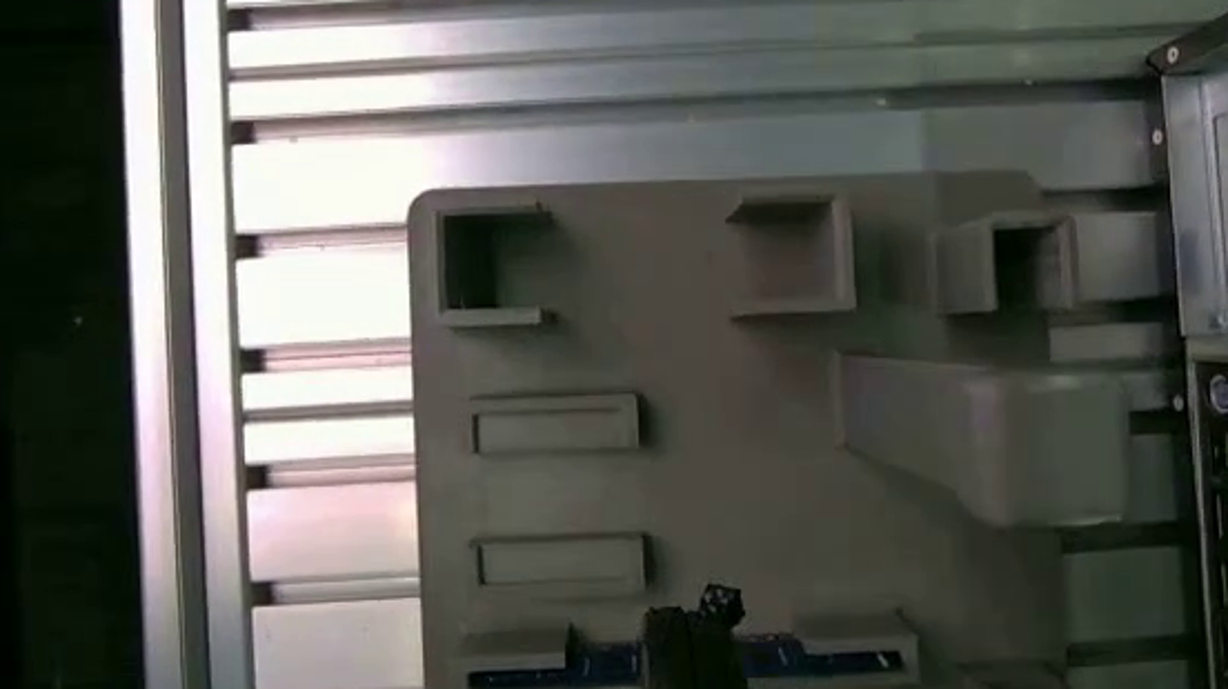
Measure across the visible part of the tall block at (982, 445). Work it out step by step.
True size ≈ 2.8 cm
Opposite edges: (978, 515), (988, 369)
Apparent size = √((988 − 978)² + (515 − 369)²) = 146 px
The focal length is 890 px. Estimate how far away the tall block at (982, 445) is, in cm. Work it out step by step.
Depth = focal length × true size ÷ apparent size = 890 × 2.8 ÷ 146 = 17.1 cm
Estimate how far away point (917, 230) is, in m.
0.301
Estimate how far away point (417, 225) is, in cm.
29.9
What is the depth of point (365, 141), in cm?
30.4
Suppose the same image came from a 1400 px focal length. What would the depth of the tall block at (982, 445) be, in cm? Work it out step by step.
Depth = focal length × true size ÷ apparent size = 1400 × 2.8 ÷ 146 = 26.8 cm
